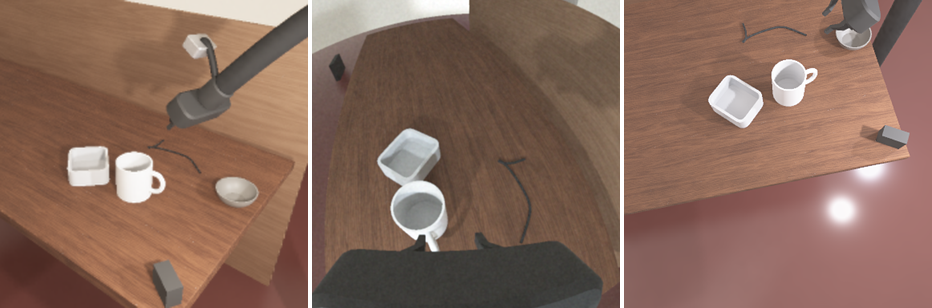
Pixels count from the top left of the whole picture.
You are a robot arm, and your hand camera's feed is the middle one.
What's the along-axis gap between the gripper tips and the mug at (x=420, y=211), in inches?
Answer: 8.0 inches
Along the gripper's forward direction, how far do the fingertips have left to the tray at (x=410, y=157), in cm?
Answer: 29.0 centimetres
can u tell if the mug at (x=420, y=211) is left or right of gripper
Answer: Left
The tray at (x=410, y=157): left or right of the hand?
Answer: Left
